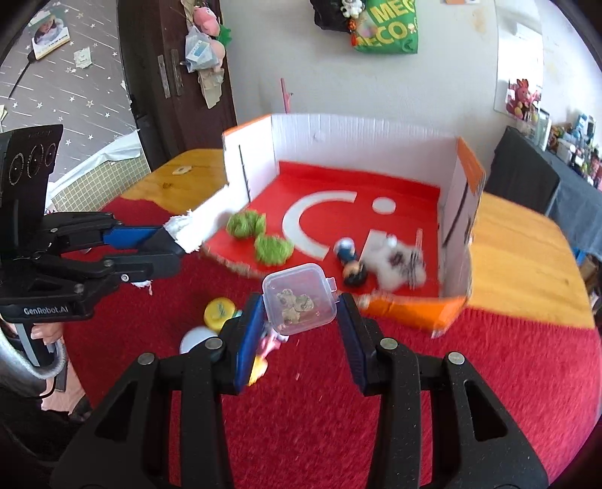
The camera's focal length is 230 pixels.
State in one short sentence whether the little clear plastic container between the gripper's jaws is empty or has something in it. The clear container has some small pale items in it.
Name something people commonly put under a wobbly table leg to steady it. A folded piece of paper
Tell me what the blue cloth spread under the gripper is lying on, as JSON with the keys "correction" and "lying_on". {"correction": "the cloth is red, not blue", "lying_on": "a wooden table"}
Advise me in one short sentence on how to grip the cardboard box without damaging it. Hold it gently by a side wall and avoid squeezing hard, since cardboard bends and creases easily.
How far from the camera would you say the small doll at x=352, y=263 is, in inches? A rough figure will do. Write numbers in words. Eight inches
